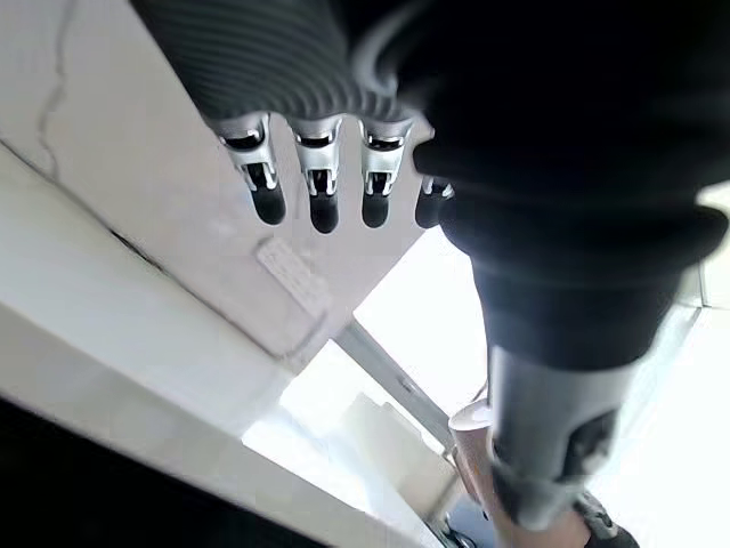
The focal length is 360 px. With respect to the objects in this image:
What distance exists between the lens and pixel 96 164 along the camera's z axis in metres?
0.64

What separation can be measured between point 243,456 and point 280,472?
0.122 feet

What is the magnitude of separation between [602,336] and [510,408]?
0.03m

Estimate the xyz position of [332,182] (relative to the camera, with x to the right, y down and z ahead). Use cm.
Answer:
(-1.7, -5.2, 16.5)

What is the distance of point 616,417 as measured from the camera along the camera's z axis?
86 mm

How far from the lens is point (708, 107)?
0.05 meters

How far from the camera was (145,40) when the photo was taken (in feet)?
2.08

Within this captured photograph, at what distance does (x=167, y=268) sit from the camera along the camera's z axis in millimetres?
720

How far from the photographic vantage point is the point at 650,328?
6.4cm

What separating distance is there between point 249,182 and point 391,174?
6.1 cm

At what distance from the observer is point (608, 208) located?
0.173 ft

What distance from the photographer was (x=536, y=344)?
69 millimetres

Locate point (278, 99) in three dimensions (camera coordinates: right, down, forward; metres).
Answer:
(-0.021, -0.045, 0.084)

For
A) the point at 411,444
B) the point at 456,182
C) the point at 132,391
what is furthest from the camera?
the point at 411,444

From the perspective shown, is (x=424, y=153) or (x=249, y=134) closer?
(x=424, y=153)

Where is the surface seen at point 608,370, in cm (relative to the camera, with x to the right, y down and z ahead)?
(4.6, 1.5, 6.8)

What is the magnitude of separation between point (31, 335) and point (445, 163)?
24.7 centimetres

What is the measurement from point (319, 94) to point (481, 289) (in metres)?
0.06

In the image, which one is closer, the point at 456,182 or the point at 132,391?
the point at 456,182

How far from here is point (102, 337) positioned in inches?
9.10

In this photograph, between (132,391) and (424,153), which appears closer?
(424,153)

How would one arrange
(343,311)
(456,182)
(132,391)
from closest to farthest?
(456,182), (132,391), (343,311)

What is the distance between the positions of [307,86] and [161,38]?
0.03 meters
